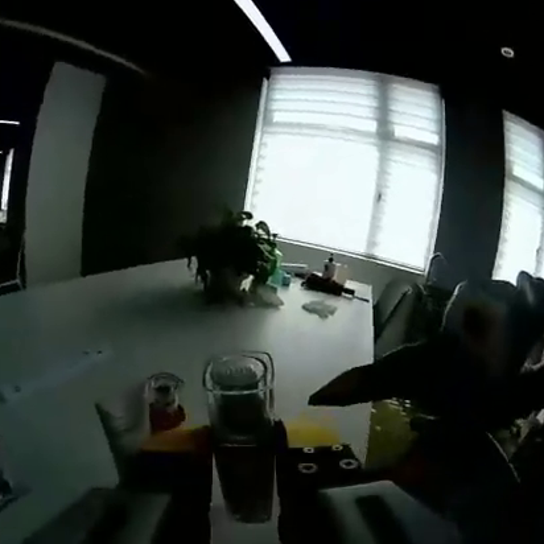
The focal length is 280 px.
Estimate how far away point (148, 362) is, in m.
0.584
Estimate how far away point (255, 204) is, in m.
2.587
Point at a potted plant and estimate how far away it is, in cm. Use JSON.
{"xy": [231, 251], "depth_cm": 103.6}
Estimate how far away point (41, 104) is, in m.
1.685
